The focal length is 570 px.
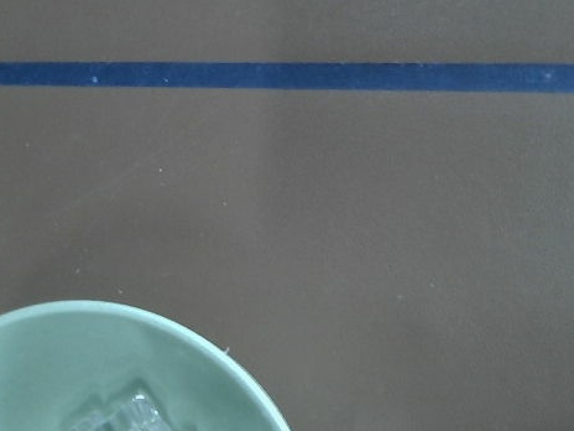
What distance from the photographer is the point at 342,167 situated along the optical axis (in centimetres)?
21.1

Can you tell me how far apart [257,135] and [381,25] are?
60mm

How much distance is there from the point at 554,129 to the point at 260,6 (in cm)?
11.6

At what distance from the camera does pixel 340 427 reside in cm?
20.2

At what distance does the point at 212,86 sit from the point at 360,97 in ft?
0.19

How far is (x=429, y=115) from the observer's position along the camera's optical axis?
0.684 feet

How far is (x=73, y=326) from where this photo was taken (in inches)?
7.23

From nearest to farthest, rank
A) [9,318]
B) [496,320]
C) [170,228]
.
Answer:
[9,318], [496,320], [170,228]

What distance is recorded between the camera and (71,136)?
22.9cm

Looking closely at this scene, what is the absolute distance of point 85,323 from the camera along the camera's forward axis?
18.4cm

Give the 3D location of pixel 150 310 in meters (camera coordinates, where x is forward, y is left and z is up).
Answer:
(0.217, 0.053, -0.036)

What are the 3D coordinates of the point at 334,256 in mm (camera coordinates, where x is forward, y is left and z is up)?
(209, -17, -15)

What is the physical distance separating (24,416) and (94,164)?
0.10 m

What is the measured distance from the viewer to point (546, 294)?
19.7 centimetres

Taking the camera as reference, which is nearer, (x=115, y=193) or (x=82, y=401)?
(x=82, y=401)

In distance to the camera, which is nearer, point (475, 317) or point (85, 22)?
point (475, 317)

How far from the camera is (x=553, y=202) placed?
7.85 inches

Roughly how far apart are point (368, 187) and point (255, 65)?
64mm

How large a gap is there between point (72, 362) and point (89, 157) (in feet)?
0.27

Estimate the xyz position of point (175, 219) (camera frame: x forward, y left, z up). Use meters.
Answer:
(0.219, 0.043, -0.002)

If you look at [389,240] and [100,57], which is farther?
[100,57]

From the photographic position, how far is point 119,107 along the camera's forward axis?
0.23 m

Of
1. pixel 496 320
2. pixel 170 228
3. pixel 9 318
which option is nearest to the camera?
pixel 9 318
